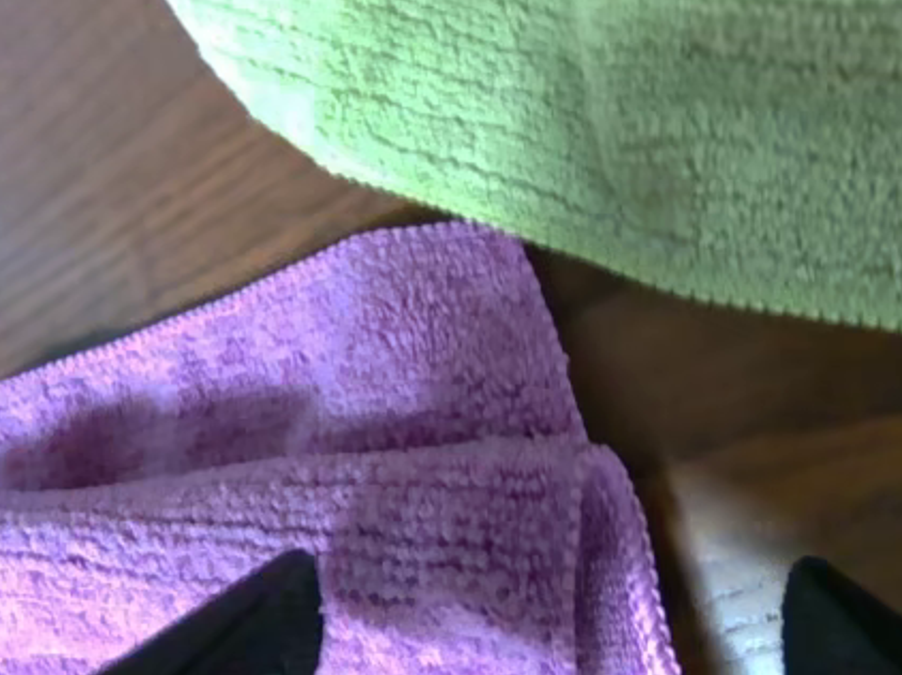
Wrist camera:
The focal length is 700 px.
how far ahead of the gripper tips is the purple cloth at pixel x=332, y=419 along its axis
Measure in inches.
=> 1.6 inches ahead.
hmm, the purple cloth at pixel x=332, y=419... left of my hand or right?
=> Left!
